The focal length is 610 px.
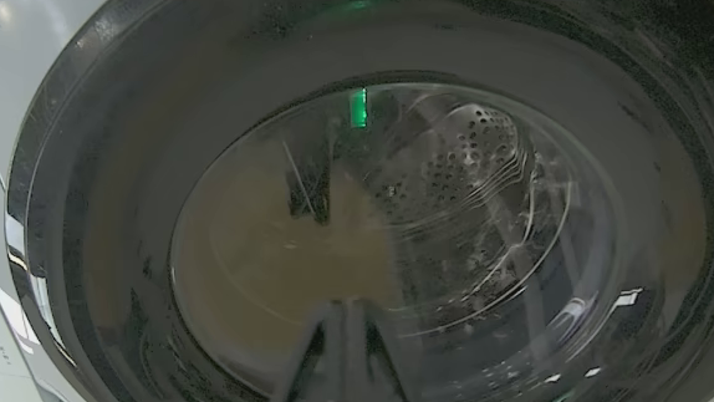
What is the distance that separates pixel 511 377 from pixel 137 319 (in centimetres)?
29.6

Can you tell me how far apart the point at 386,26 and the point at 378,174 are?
5.24 inches

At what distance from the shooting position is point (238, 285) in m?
0.44

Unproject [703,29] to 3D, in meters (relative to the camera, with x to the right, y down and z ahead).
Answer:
(0.160, -0.079, 0.300)

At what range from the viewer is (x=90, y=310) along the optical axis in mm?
386

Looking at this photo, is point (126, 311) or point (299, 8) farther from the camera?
point (126, 311)

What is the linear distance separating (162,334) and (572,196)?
28.9cm

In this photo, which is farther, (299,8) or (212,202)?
(212,202)

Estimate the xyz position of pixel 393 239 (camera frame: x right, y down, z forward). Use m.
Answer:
(0.025, 0.028, 0.443)

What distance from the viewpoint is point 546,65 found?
1.014 ft

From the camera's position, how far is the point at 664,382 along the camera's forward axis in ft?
1.45

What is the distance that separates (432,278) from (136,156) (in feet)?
0.77

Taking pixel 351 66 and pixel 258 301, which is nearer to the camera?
pixel 351 66

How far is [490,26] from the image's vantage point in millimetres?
296

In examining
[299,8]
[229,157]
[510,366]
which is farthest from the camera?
[510,366]

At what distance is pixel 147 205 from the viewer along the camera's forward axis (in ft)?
1.17

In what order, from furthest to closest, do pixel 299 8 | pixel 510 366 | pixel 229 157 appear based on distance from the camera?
pixel 510 366 → pixel 229 157 → pixel 299 8

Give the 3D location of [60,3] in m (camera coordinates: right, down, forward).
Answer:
(-0.154, -0.101, 0.325)

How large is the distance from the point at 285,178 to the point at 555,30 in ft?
0.62

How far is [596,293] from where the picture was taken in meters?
0.44

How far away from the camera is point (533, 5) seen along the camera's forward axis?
28.9 cm

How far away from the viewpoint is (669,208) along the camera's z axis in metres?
0.36

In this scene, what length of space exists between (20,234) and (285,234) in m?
0.17
